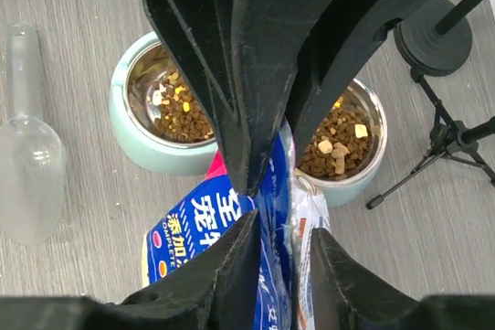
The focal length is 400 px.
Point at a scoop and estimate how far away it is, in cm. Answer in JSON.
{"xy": [27, 154], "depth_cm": 38.5}
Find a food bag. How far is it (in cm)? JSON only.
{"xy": [213, 206], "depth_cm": 21.0}
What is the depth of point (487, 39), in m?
0.551
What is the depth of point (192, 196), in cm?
22.5
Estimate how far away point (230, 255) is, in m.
0.110
